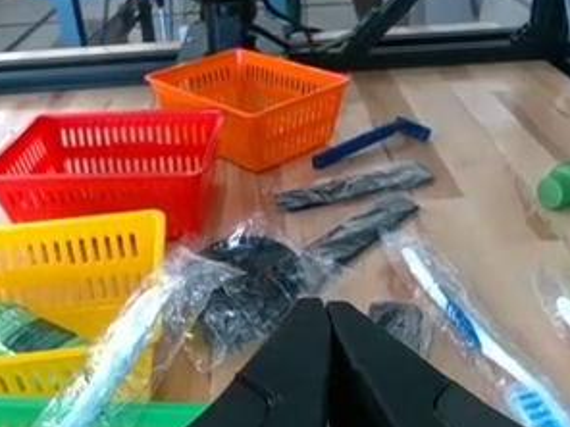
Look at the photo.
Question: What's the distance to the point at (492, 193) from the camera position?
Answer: 47.1 cm

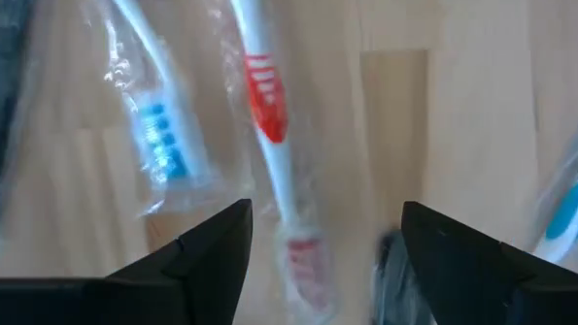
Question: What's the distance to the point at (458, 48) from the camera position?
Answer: 15.2 cm

